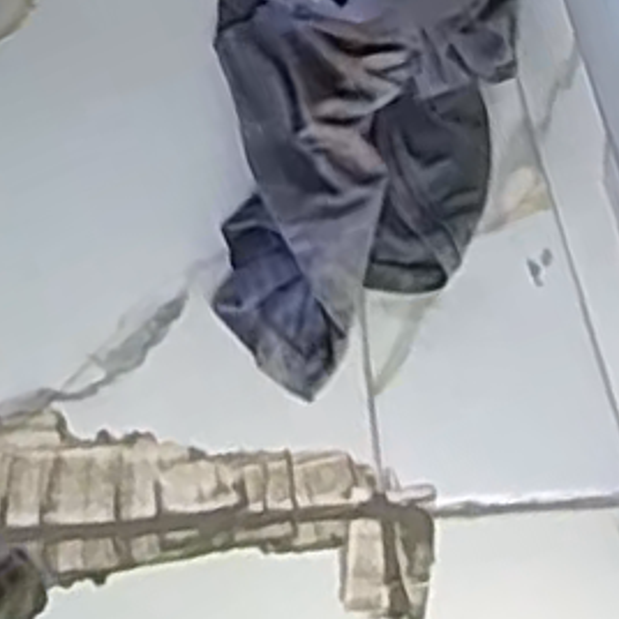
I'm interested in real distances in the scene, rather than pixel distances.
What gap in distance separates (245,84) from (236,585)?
0.247m

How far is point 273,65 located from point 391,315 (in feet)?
0.478

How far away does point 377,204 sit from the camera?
63.3 centimetres

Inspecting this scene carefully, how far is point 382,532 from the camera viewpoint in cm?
60.6

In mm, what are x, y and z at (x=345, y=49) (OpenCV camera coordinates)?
(18, -127, 649)

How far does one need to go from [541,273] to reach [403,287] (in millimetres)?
70

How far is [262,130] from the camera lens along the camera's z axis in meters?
0.659

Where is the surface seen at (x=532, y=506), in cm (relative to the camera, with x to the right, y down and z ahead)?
(9.9, 8.7, 61.3)

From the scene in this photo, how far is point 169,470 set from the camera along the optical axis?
611 mm

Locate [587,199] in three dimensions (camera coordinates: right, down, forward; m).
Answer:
(0.128, -0.051, 0.618)

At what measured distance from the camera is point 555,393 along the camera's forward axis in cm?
63.3

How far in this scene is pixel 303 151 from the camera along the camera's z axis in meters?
0.642

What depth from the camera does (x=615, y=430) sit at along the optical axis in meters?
0.626

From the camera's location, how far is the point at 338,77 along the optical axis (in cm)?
64.7

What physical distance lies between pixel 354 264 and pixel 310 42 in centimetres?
13.0

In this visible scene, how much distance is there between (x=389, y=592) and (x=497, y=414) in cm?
9.7

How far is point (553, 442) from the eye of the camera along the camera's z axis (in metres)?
0.625

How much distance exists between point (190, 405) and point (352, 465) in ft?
0.259
